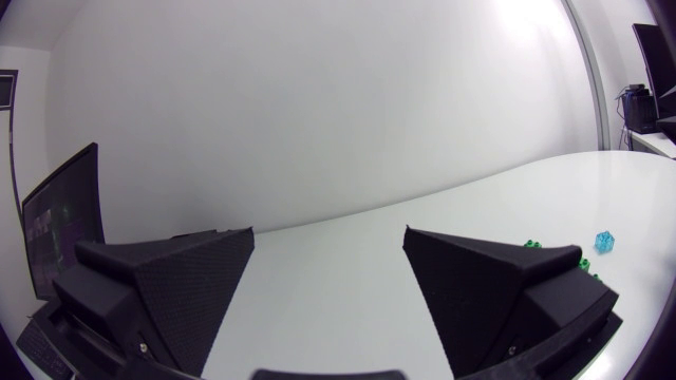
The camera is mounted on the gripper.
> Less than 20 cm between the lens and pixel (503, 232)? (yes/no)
no
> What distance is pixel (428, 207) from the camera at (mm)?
roughly 653 mm
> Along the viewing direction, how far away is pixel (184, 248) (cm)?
roughly 5.9 cm
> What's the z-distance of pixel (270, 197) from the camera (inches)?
roughly 31.8 in
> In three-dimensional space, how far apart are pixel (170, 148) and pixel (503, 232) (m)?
roughly 1.081 m
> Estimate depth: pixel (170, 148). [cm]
roughly 79.8 cm
